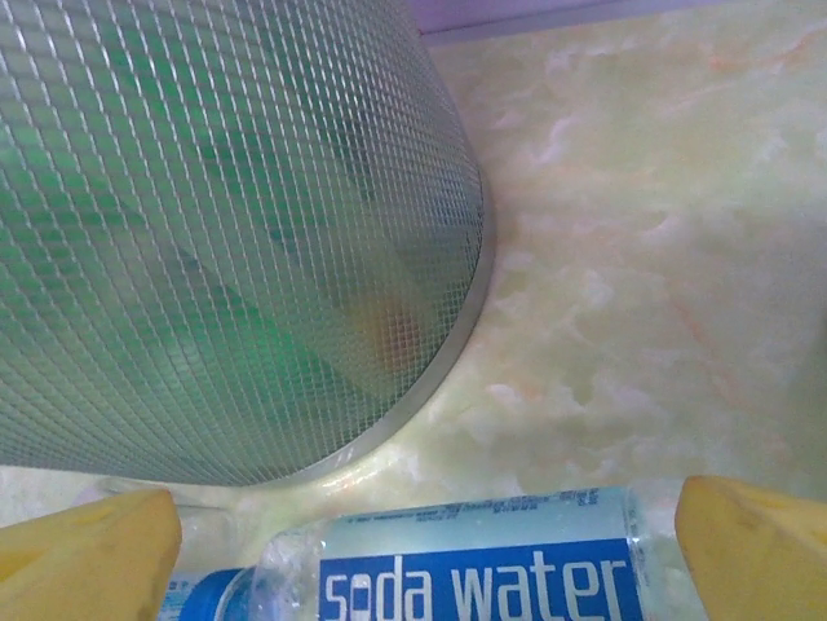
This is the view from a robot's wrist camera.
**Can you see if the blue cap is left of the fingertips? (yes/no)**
Yes

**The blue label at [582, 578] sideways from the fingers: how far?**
Right by 3.5 cm

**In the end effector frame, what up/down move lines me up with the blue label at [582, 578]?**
Down by 3.0 cm

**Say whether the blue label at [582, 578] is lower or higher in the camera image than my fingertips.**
Lower

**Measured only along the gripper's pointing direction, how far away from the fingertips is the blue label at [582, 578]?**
0.8 cm

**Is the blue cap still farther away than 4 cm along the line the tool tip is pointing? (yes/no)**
No

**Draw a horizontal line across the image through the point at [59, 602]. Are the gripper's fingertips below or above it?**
Above

